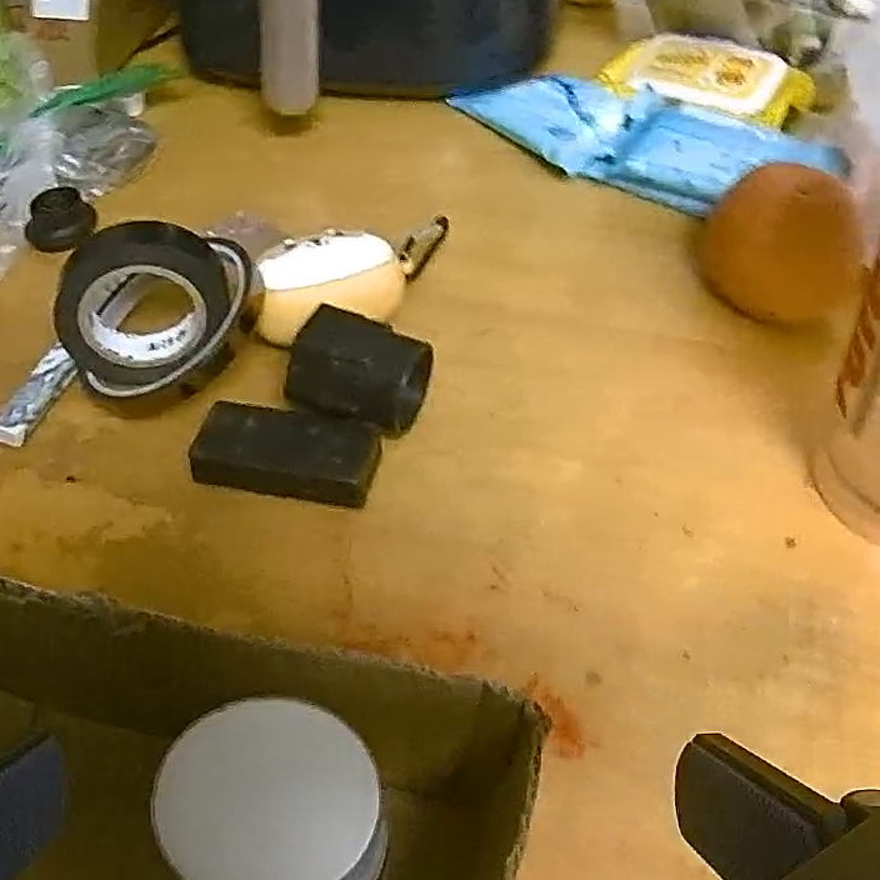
Suppose a toy car drives from the white-lidded jar straight to the photo's left side. Does it have to cross the middle of the photo? Answer: no
Someone behind the camera is looking at the black cylinder near 359,369. Which way should they turn their head to see the orange fruit near 781,244, left or right? Answer: right
Suppose someone mistakenly exchanged the positions of the orange fruit near 781,244 and the white-lidded jar. Would the white-lidded jar end up on the right or left of the orange fruit near 781,244 from this camera's view? Answer: right
Sorting the flat black block near 288,454 and the white-lidded jar by pixel row counted from the top, largest first, which ends up first in the list: the white-lidded jar or the flat black block near 288,454? Answer: the white-lidded jar
Which of the white-lidded jar or the orange fruit near 781,244 would a ball rolled straight from the camera at constant speed take longer to hit, if aimed at each in turn? Answer: the orange fruit
